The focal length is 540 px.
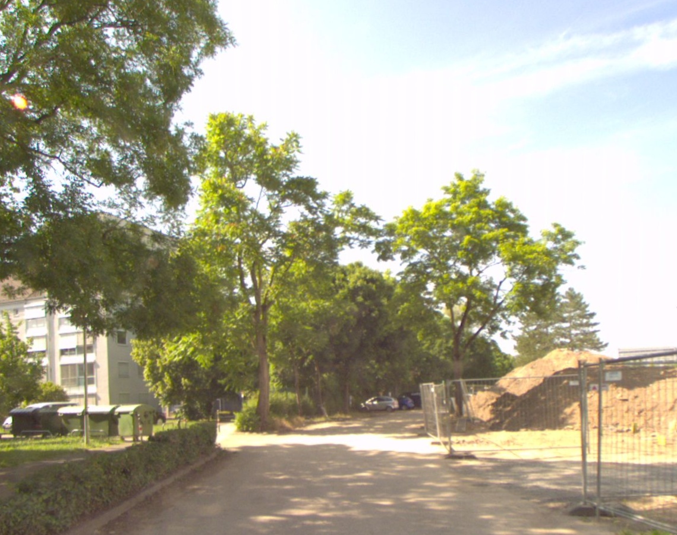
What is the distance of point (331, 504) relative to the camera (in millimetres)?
8130

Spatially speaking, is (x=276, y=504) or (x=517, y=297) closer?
(x=276, y=504)

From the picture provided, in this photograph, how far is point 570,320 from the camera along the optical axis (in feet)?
268

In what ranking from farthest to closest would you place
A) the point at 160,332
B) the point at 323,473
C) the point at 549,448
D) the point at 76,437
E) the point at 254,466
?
the point at 76,437, the point at 549,448, the point at 254,466, the point at 323,473, the point at 160,332

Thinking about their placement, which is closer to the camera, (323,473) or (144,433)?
(323,473)

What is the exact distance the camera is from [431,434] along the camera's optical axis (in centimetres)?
1995

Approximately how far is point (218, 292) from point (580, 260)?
656 inches

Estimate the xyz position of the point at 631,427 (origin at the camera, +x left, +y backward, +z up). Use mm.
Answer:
(-10131, -18335, -5494)

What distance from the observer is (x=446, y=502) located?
8181 mm

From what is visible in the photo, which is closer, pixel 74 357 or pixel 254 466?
pixel 254 466

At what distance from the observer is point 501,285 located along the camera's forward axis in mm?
24040

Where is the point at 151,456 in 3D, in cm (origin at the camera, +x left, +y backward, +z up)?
(349, -944, -347)

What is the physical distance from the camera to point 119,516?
22.2 ft

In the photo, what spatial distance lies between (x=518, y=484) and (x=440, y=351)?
64034 millimetres

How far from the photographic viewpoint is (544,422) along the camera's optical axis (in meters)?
20.7

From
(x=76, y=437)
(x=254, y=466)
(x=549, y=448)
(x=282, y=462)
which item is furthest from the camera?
(x=76, y=437)

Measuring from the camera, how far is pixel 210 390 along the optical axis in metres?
37.9

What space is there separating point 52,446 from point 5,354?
25735mm

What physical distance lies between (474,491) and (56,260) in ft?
24.8

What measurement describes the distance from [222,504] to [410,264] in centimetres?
2069

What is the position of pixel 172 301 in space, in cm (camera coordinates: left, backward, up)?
(319, -1042, -65)

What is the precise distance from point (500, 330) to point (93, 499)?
25.0 m

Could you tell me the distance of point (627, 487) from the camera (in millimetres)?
9123
